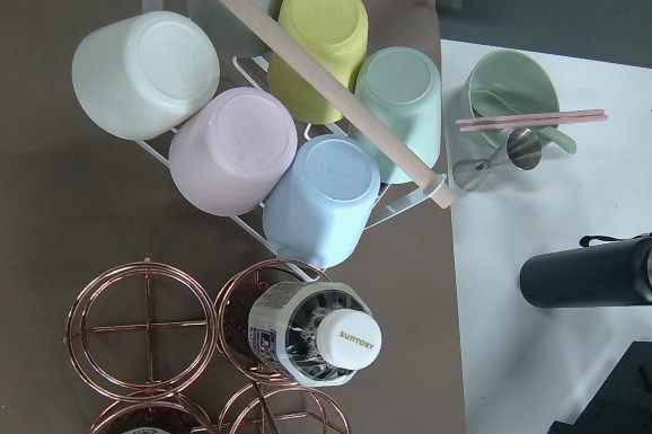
[request] What width must the gripper clear to close on the white cap near (327, 334)? In inches, please. Digits only.
[reply] 1.3
[request] In this picture, how far from the camera is the white cap near (327, 334)? In inches, please. Digits only.
[reply] 10.4
[request] How much is the distance from the basket near (140, 327) to the white cap near (327, 334)? In inches, please. Digits only.
[reply] 9.1
